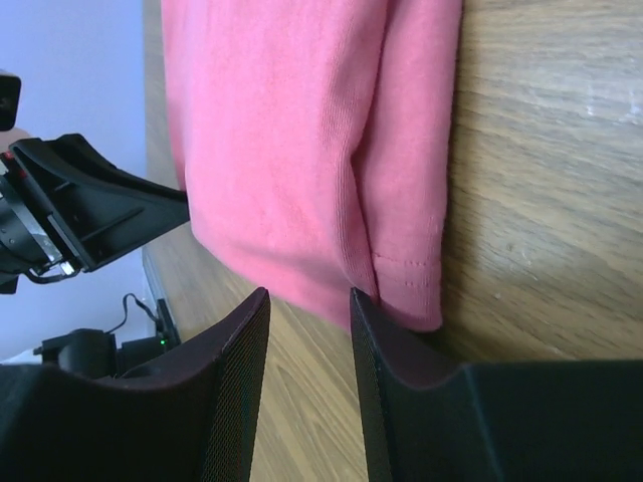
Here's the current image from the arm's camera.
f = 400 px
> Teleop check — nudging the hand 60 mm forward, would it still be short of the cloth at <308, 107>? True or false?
False
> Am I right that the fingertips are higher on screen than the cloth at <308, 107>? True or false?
False
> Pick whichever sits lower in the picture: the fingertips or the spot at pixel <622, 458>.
The spot at pixel <622, 458>
